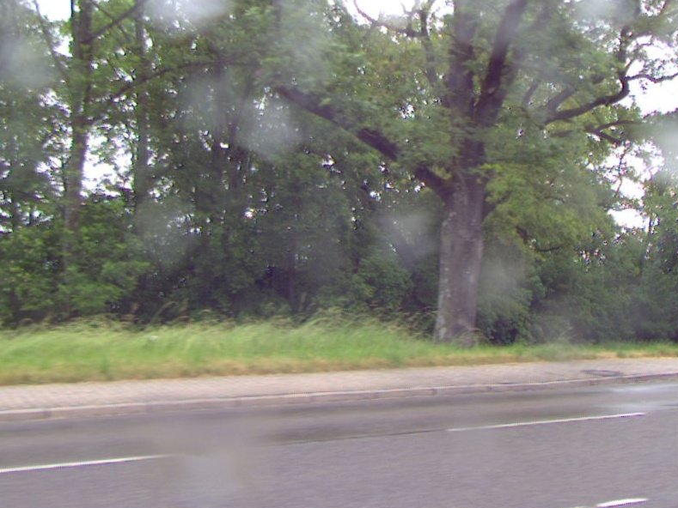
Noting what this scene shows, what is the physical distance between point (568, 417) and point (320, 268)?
2478 cm

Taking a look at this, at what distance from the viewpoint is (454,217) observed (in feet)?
66.8

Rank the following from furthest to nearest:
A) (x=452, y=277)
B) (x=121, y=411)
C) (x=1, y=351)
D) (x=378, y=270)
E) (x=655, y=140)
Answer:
(x=655, y=140)
(x=378, y=270)
(x=452, y=277)
(x=1, y=351)
(x=121, y=411)

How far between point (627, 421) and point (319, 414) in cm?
347

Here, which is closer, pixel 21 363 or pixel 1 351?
pixel 21 363

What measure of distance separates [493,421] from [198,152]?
26739 mm

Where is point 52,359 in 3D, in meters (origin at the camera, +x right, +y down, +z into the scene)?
(-4.43, 1.56, 13.02)

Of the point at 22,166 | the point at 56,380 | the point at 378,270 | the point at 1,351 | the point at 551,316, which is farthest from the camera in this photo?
the point at 551,316

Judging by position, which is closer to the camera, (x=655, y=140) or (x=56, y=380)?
(x=56, y=380)

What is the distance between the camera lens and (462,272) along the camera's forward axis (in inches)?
810

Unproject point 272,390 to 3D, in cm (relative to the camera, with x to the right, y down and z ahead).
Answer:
(-93, 184, 1179)

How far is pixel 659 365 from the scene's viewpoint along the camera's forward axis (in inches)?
628

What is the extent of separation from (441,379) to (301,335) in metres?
5.00

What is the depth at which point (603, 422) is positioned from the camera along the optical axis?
9306 millimetres

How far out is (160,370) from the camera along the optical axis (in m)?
13.1

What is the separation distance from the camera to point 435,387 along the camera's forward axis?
1293 cm

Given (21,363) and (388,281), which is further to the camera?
(388,281)

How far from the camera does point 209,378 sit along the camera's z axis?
500 inches

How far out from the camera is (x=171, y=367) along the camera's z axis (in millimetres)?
13259

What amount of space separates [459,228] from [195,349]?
27.9ft

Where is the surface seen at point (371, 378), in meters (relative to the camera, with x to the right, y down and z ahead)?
(0.51, 1.88, 13.15)

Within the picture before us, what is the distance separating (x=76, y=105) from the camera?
27978 mm

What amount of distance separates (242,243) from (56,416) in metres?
21.9
